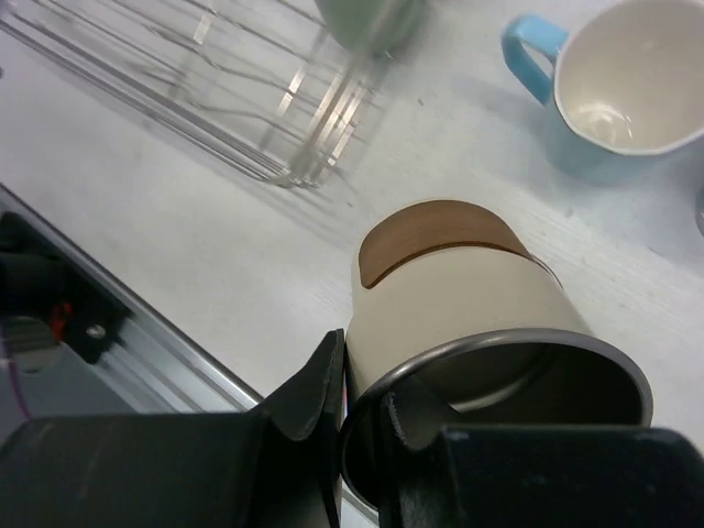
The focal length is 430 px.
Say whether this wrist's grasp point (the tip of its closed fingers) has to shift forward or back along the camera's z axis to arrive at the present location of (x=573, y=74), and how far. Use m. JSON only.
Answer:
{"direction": "forward", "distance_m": 0.078}

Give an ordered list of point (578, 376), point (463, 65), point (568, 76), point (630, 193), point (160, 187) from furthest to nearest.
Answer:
1. point (160, 187)
2. point (463, 65)
3. point (630, 193)
4. point (568, 76)
5. point (578, 376)

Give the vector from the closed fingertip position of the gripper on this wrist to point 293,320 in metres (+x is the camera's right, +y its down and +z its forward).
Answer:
(-0.058, 0.026, 0.229)

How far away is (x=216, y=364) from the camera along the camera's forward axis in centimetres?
39.8

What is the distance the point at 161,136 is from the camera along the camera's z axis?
41.9cm

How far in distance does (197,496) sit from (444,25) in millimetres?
385

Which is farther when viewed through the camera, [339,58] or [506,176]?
[339,58]

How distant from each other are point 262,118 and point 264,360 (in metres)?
0.218

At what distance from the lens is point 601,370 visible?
0.120 meters

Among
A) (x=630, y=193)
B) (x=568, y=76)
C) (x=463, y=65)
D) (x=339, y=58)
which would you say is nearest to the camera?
(x=568, y=76)

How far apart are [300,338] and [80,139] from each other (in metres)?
0.319

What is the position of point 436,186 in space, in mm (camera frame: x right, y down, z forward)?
(60, -67, 344)

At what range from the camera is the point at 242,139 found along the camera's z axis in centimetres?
39.5

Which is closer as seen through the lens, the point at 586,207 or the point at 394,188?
the point at 586,207

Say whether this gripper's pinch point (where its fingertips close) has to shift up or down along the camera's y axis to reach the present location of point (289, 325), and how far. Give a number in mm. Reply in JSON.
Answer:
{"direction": "down", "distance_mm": 30}

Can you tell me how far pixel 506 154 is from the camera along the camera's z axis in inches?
12.96

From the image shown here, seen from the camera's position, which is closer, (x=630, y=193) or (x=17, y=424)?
(x=630, y=193)

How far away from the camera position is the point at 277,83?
0.386m

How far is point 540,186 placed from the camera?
32.3cm

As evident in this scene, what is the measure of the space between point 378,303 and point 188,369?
33.6cm

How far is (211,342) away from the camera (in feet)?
1.318

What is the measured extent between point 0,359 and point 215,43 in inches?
15.84

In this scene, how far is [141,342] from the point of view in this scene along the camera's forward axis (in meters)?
0.420

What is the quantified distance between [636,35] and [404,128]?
169 millimetres

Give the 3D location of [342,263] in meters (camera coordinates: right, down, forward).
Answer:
(-0.015, -0.006, 0.365)

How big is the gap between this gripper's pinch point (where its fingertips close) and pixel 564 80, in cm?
17.5

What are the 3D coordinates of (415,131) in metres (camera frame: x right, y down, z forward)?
(0.044, -0.112, 0.349)
